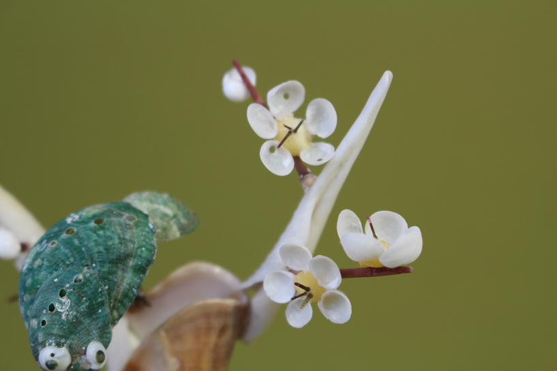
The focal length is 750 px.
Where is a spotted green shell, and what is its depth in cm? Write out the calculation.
Location: (94, 271)
Opposite edges: (30, 343), (166, 195)
Span in the image = √((166 − 30)² + (343 − 195)²) = 201 px
Actual span ≈ 5.0 cm
Distance from the camera = focal length × actual span / span in the image = 750 × 5.0 / 201 = 18.7 cm
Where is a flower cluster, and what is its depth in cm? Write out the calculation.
Location: (285, 123)
Opposite edges: (226, 73), (330, 158)
Span in the image = √((330 − 226)² + (158 − 73)²) = 134 px
Actual span ≈ 3.5 cm
Distance from the camera = focal length × actual span / span in the image = 750 × 3.5 / 134 = 19.6 cm
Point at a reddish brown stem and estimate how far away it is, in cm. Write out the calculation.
Location: (373, 271)
Opposite edges: (340, 273), (413, 269)
Span in the image = √((413 − 340)² + (273 − 269)²) = 73 px
Actual span ≈ 1.7 cm
Distance from the camera = focal length × actual span / span in the image = 750 × 1.7 / 73 = 17.5 cm
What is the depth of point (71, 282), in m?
0.178
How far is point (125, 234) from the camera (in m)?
0.190
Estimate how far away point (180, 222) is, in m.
0.215
